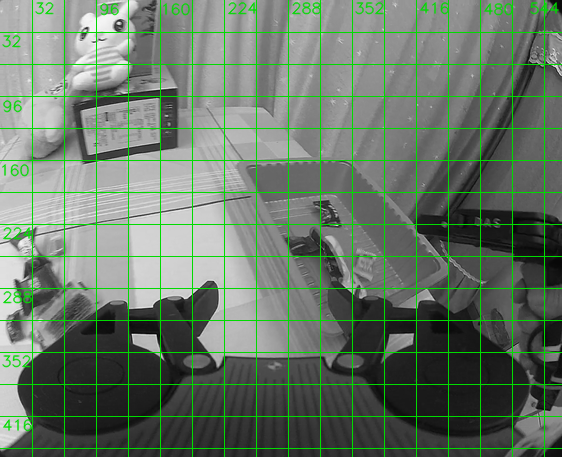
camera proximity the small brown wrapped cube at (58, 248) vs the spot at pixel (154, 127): The small brown wrapped cube at (58, 248)
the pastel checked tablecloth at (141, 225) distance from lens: 337mm
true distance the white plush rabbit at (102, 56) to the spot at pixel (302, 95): 643mm
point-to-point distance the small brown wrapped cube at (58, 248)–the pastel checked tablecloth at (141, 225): 130mm
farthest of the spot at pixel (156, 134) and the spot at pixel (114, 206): The spot at pixel (156, 134)
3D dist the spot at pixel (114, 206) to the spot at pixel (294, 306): 299mm
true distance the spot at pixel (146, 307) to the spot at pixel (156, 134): 334mm
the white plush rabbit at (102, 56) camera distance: 320mm
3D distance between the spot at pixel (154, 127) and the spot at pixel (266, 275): 345mm
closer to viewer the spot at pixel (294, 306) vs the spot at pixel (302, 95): The spot at pixel (294, 306)
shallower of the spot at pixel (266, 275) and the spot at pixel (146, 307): The spot at pixel (146, 307)
